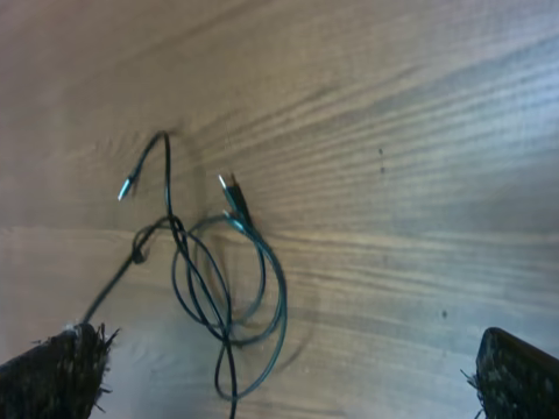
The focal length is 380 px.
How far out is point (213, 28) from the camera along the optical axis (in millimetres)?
369

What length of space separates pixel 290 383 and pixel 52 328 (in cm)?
53.0

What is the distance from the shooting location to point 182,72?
40.4 centimetres

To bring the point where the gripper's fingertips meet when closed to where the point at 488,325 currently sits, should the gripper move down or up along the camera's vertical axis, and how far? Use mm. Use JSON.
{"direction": "down", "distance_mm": 45}

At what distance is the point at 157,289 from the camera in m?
0.480

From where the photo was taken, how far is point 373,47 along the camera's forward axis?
276 mm

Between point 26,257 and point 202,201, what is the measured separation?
0.510m

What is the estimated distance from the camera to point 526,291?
0.773 feet

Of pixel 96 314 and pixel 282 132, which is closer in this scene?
pixel 282 132

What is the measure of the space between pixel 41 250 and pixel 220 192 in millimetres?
465

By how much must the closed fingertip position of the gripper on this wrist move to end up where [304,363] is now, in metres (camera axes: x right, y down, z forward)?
(0.020, 0.111, 0.260)

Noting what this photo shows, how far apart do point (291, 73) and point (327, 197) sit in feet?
0.362

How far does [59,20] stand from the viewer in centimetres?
54.2

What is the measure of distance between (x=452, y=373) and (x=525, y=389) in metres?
0.227

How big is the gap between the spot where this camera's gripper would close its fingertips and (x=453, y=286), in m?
0.208

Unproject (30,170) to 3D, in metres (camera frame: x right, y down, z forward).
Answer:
(-0.424, -0.067, 0.660)

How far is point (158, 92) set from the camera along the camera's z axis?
0.430m

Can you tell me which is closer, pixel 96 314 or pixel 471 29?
pixel 471 29

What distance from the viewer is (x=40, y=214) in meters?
0.660

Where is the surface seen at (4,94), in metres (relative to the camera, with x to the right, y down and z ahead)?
(-0.491, -0.205, 0.689)

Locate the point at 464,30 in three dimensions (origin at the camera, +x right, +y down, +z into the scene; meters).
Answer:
(0.120, -0.117, 0.239)

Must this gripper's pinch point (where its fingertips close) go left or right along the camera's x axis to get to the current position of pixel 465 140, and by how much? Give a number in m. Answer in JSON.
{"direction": "right", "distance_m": 0.121}

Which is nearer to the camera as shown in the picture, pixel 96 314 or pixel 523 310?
pixel 523 310

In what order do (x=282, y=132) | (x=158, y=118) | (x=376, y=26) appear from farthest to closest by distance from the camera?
(x=158, y=118)
(x=282, y=132)
(x=376, y=26)

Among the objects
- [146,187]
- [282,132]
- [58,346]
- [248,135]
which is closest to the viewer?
[58,346]

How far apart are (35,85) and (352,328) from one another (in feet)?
2.011

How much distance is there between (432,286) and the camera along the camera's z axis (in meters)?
0.272
